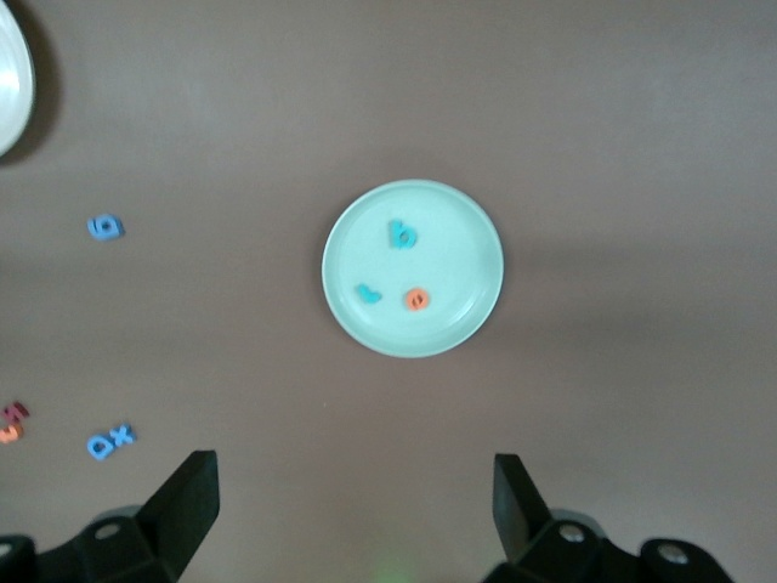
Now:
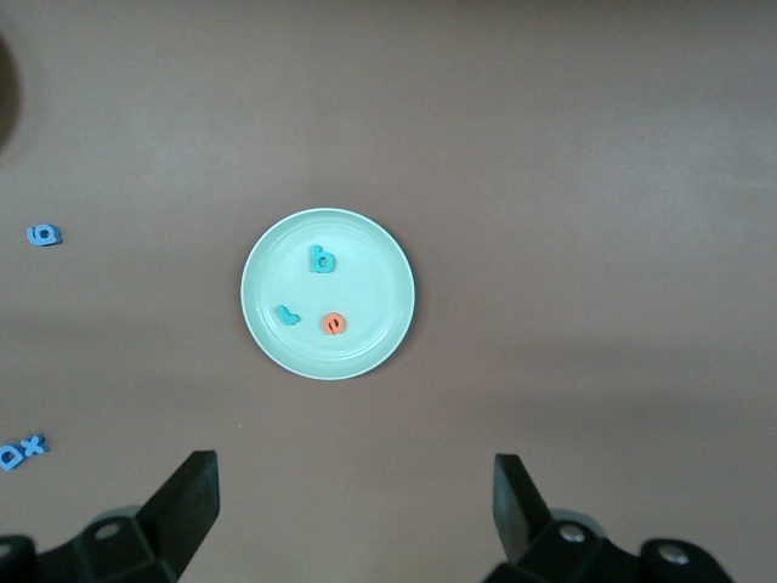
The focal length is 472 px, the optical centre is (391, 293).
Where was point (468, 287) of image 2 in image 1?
[555, 253]
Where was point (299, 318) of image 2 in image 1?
[380, 296]
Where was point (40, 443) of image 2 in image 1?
[128, 433]
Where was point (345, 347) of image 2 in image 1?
[430, 323]
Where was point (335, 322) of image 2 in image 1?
[419, 298]
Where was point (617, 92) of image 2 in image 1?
[724, 27]
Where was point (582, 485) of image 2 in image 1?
[666, 439]
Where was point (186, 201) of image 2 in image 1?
[252, 180]
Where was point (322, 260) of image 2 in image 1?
[403, 235]
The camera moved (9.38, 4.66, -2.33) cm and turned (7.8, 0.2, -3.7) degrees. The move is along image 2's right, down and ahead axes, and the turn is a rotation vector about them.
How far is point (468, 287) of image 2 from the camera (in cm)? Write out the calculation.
Match in image 1: (555, 253)
Lens distortion: small
Without the rotation = (555, 253) rotated by (-7.8, -0.2, 3.7) degrees = (553, 328)
Shift in x = 553 − 468 = 85 px
Pixels from centre = 553 − 391 = 162 px
Depth = (focal length × move right − pixels from centre × move ahead) ÷ shift = (472 × 9.38 − 162 × (-2.33)) ÷ 85 = (4427.36 − (-377.46)) ÷ 85 = 4804.82 ÷ 85 = 56.5 cm
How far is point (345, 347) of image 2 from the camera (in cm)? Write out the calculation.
Match in image 1: (430, 323)
Lens distortion: small
Without the rotation = (430, 323) rotated by (-7.8, -0.2, 3.7) degrees = (425, 391)
Shift in x = 425 − 345 = 80 px
Pixels from centre = 425 − 391 = 34 px
Depth = (focal length × move right − pixels from centre × move ahead) ÷ shift = (472 × 9.38 − 34 × (-2.33)) ÷ 80 = (4427.36 − (-79.22)) ÷ 80 = 4506.58 ÷ 80 = 56.3 cm
